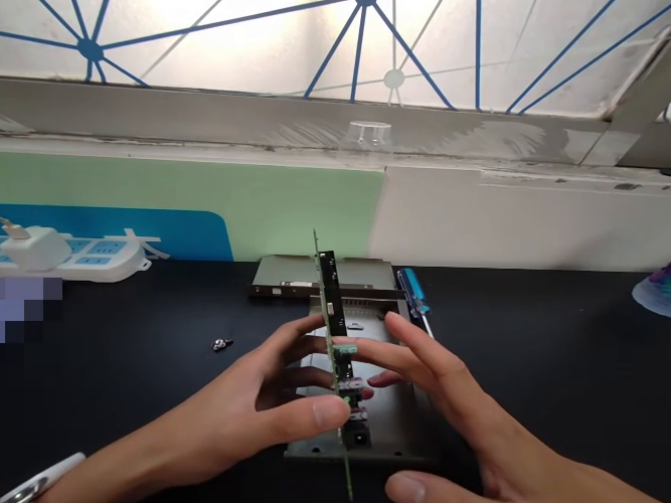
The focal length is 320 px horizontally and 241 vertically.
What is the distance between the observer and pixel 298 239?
0.424 m

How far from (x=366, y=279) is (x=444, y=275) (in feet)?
0.554

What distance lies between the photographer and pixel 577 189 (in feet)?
1.262

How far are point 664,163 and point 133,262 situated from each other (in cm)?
74.8

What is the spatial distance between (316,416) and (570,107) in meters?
0.493

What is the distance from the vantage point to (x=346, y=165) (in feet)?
1.122

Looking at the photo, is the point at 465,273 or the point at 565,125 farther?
the point at 465,273

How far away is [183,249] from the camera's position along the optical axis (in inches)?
16.68

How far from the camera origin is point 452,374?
160 mm

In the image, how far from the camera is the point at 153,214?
0.386 meters

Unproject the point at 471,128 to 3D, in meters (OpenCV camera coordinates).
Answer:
(0.161, -0.194, 0.380)

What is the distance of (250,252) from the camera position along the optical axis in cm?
43.3

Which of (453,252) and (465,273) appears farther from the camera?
(465,273)

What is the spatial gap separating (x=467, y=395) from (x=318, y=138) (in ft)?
1.189

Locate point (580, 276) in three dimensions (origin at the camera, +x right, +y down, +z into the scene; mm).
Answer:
(383, 52, 498)

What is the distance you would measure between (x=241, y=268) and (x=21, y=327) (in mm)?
299

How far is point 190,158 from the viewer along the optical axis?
13.25 inches

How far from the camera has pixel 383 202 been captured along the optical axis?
38.3 centimetres

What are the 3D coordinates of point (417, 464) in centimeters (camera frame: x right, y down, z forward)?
(5.6, 19.3, 21.4)

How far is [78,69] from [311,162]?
0.260m
